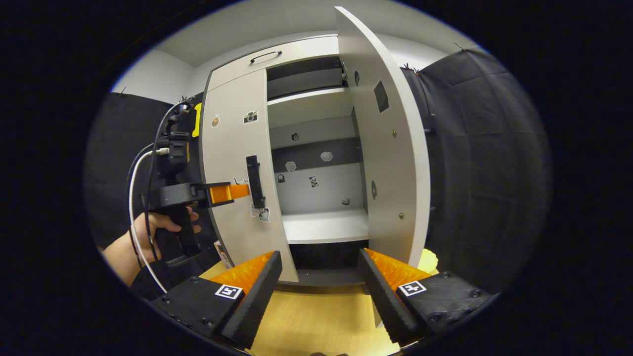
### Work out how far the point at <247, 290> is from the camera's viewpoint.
0.072 m

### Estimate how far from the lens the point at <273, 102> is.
0.413 m

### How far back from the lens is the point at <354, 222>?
0.486 m

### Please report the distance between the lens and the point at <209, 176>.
0.405 m

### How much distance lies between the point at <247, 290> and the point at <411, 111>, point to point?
0.197 m

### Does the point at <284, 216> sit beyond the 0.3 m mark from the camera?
Yes

